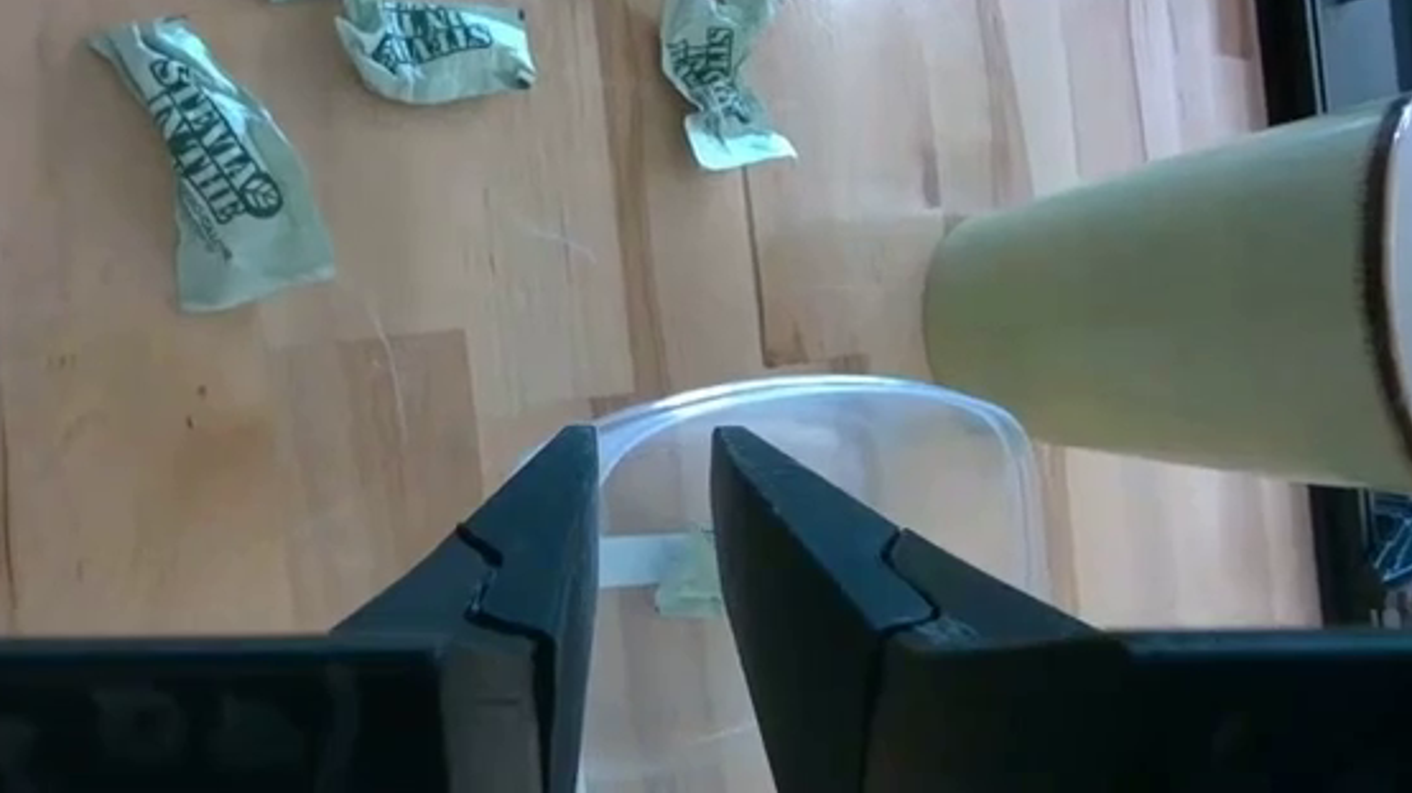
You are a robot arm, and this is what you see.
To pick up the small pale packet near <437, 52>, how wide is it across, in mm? Width-wise, the small pale packet near <437, 52> comes in at 23 millimetres.
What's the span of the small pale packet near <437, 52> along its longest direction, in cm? The actual length of the small pale packet near <437, 52> is close to 4.3 centimetres.
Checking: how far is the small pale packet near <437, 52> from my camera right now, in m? The small pale packet near <437, 52> appears at a camera distance of 0.179 metres.
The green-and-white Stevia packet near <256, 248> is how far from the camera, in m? Looking through the camera, the green-and-white Stevia packet near <256, 248> is about 0.157 metres away.
